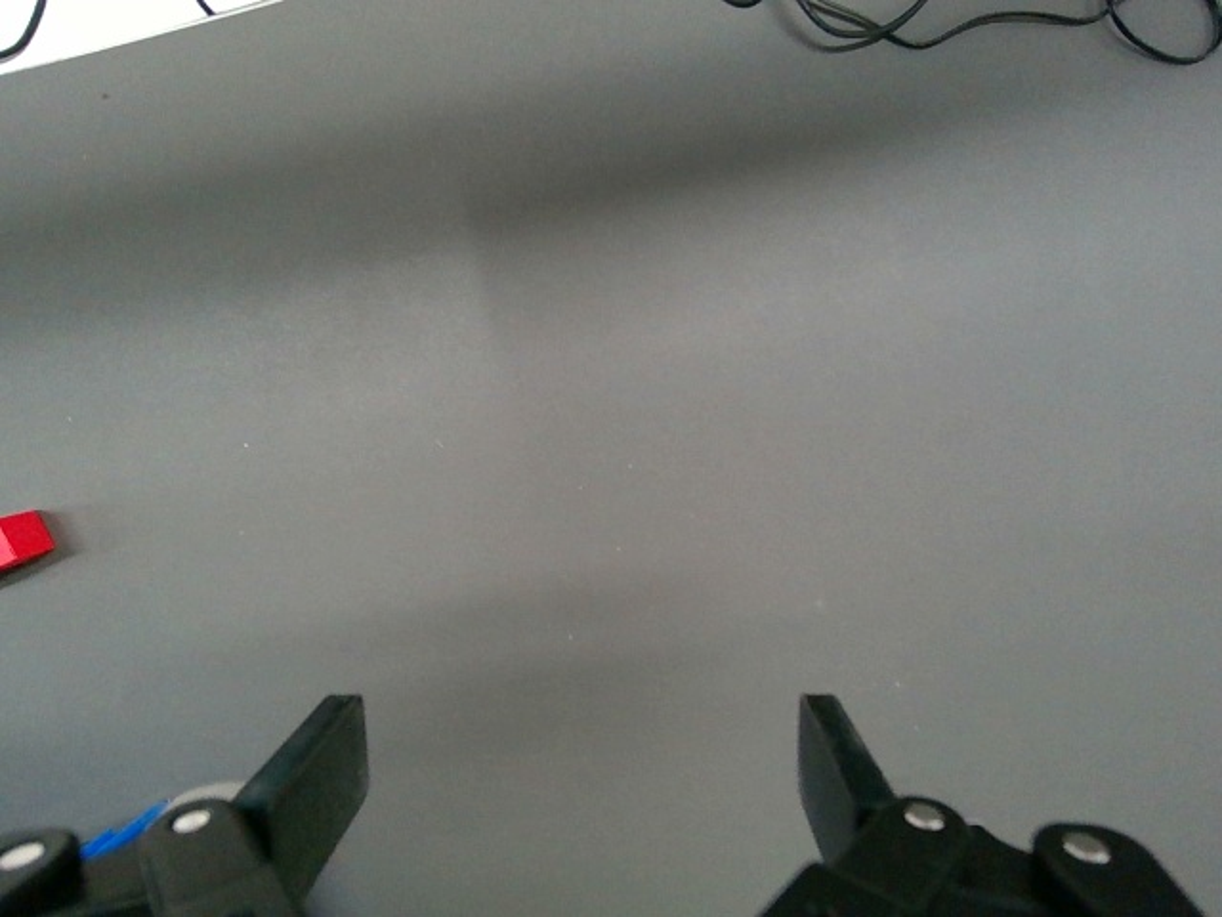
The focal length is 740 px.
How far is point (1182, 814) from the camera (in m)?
0.559
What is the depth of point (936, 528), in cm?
54.5
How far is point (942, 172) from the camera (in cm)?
51.4
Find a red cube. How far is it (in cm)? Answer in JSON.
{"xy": [27, 539], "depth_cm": 57.7}
